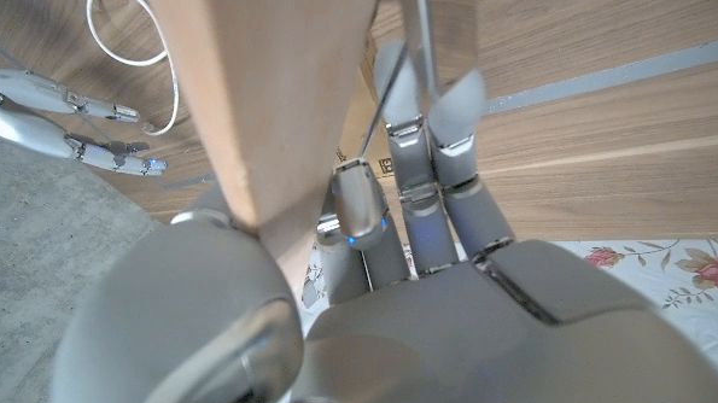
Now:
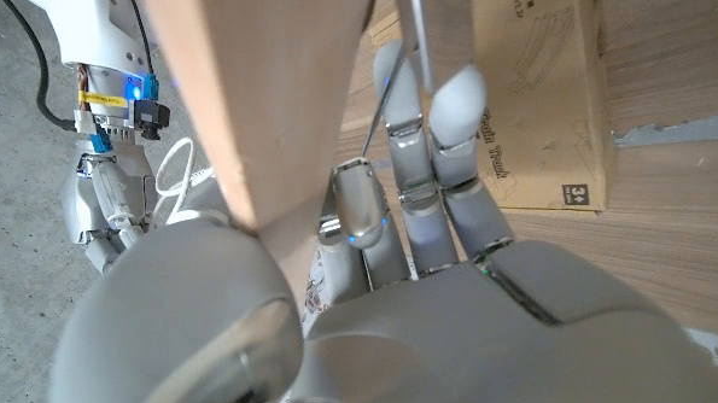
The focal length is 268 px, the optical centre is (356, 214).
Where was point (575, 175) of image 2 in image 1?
[383, 152]
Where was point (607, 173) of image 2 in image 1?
hidden
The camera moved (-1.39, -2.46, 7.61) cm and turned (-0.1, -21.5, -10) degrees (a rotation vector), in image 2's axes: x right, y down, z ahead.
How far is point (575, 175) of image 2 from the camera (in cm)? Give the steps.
In image 1: (383, 152)
Lens distortion: small
Without the rotation = (383, 152) rotated by (0.1, 21.5, 10) degrees = (506, 160)
Parallax in x = 506 − 575 = -69 px
Pixels from centre = 506 − 356 = 150 px
Depth = (focal length × move right − pixels from centre × move ahead) ÷ parallax = (268 × (-1.39) − 150 × 7.61) ÷ (-69) = (-372.52 − 1141.5) ÷ (-69) = -1514.02 ÷ (-69) = 21.9 cm
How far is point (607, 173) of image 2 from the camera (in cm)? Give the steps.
In image 1: hidden, so can't triangulate
Depth ≈ 21.5 cm
